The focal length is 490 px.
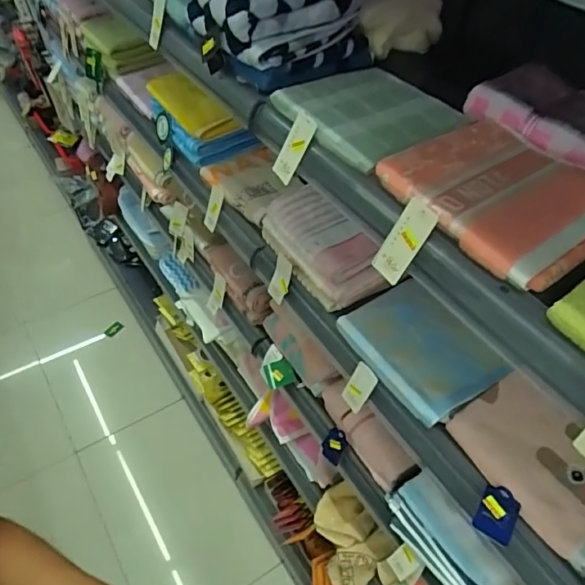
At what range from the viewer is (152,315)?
1885 mm

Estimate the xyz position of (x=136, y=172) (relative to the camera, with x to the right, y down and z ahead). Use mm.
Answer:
(-397, -304, 1249)

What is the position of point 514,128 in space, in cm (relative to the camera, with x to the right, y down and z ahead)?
(23.7, -17.6, 53.1)

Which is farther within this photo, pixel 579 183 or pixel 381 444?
pixel 381 444

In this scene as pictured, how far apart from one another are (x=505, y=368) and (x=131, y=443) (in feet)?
5.413

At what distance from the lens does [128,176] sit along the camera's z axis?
1.327 metres

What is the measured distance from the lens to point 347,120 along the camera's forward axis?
0.562 metres

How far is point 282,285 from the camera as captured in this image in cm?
75.6

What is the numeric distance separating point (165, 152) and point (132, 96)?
189 mm

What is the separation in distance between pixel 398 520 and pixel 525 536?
0.242 metres

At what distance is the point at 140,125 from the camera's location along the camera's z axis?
1.085m

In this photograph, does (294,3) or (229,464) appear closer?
(294,3)

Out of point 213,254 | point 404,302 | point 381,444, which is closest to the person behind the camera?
point 404,302

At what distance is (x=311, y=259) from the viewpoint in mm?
664

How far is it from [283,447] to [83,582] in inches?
32.49

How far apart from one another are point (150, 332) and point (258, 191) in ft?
3.682

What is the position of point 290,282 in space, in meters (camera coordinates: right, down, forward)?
(-0.003, -0.014, 0.747)

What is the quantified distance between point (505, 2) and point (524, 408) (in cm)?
51.5

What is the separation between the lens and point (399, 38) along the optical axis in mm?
707

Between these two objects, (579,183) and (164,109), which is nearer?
(579,183)

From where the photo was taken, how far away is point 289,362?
3.006 ft

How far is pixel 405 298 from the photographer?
0.697m

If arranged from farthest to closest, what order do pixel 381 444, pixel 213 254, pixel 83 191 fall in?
pixel 83 191
pixel 213 254
pixel 381 444
